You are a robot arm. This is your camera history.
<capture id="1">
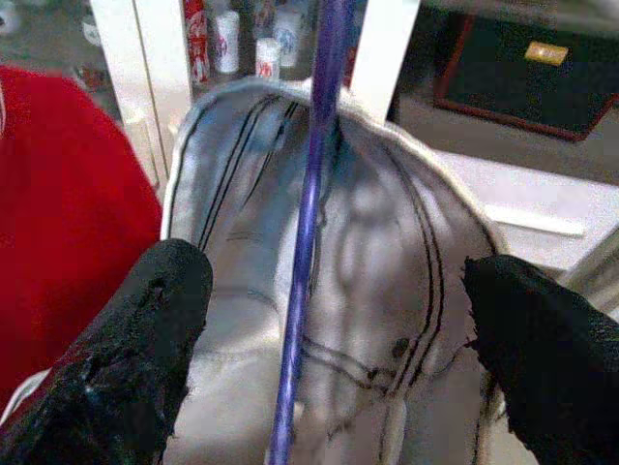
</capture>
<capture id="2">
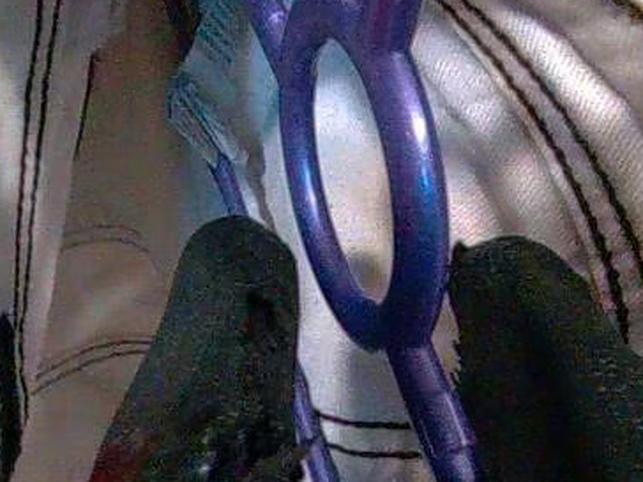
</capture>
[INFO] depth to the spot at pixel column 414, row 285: 8 centimeters
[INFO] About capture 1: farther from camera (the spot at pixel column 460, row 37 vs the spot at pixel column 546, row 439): the spot at pixel column 460, row 37
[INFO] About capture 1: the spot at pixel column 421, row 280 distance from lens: 12 centimeters
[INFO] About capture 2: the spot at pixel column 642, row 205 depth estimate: 10 centimeters
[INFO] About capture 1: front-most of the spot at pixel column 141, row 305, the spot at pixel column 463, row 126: the spot at pixel column 141, row 305
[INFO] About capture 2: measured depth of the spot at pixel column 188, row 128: 16 centimeters
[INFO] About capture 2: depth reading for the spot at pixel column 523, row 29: 9 centimeters
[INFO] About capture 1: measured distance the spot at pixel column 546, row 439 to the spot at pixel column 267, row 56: 63 centimeters
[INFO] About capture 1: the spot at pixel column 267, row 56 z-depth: 61 centimeters
